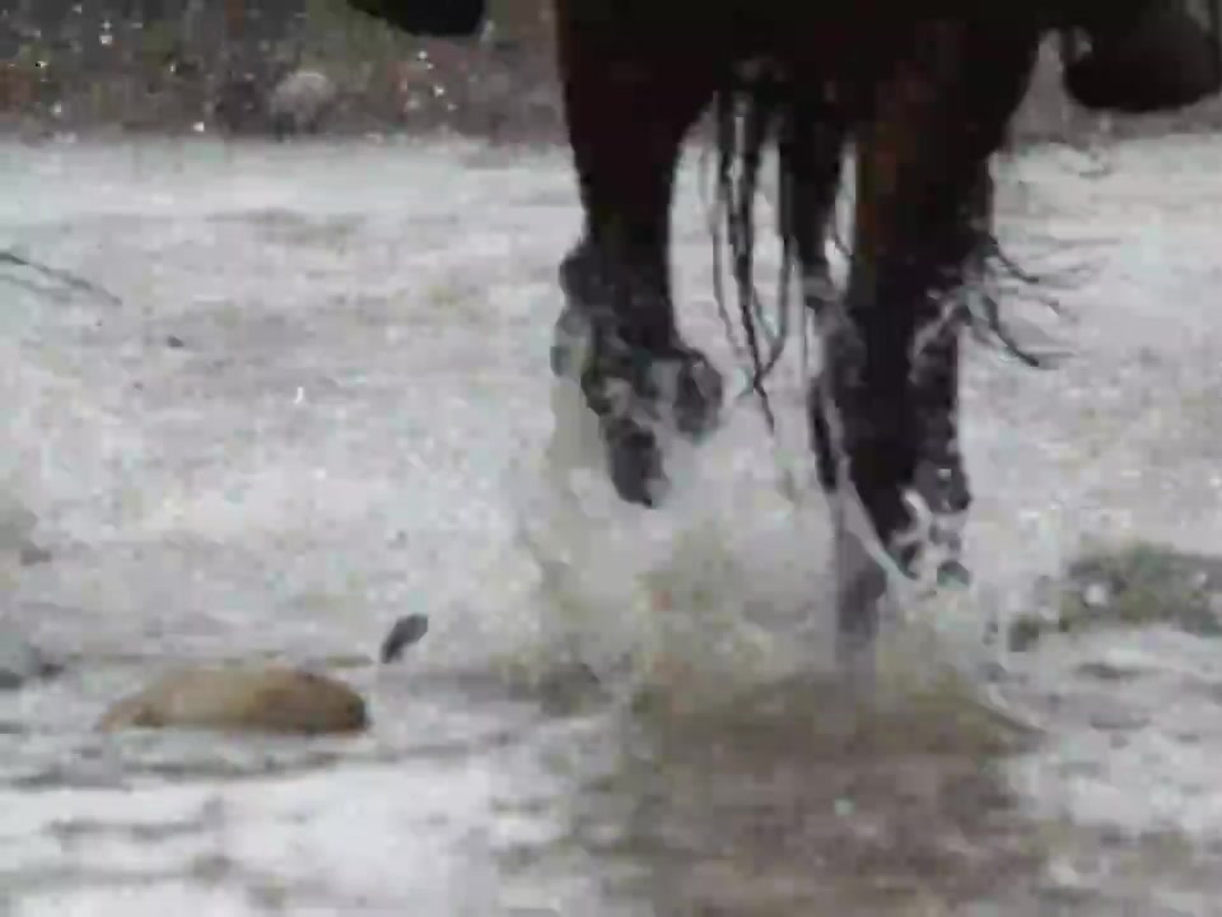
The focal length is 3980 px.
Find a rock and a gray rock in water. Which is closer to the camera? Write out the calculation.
Rock: pixel (243, 702), depth ≈ 335.6 cm
Gray rock in water: pixel (1138, 594), depth ≈ 382.3 cm
Comparison: 335.6 < 382.3
Answer: rock
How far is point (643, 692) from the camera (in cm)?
345.9
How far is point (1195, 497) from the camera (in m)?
4.23
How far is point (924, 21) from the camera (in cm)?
335.4
